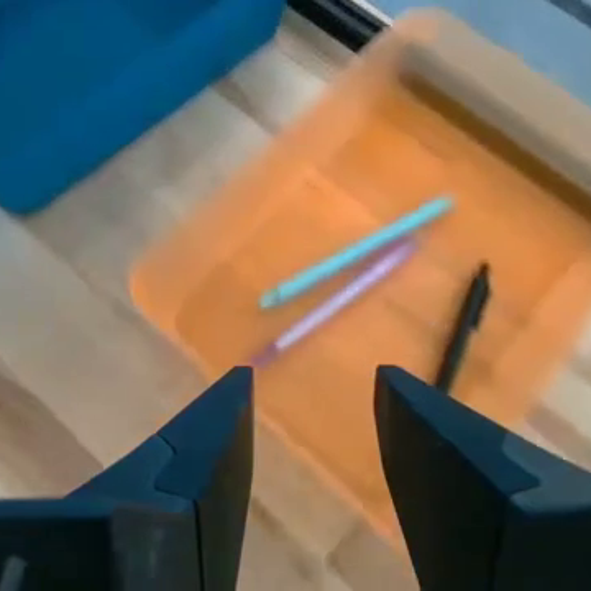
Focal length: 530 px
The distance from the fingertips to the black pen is 23.9 centimeters.
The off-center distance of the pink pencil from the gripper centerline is 7.3 centimeters to the right.
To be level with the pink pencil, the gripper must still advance 23.2 centimeters.
